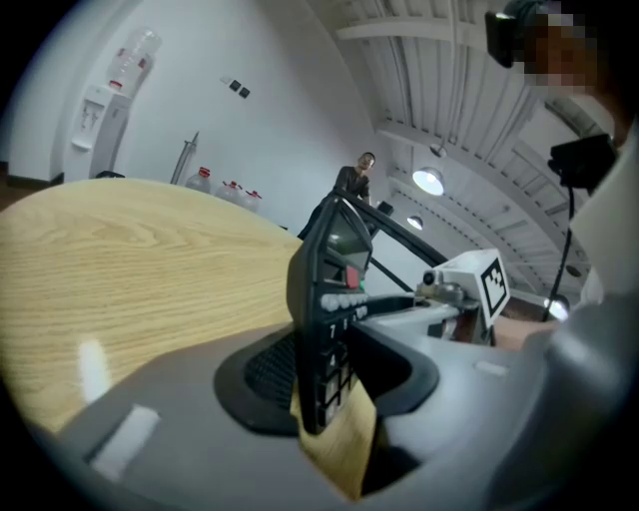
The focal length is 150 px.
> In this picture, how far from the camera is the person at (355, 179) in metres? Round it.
1.4 m
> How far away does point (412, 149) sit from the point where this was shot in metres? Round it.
2.3 m
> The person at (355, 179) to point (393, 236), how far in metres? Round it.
0.9 m
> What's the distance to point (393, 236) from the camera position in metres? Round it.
0.7 m
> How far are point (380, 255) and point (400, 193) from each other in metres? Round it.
2.3 m
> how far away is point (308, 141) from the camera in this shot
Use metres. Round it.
1.7 m
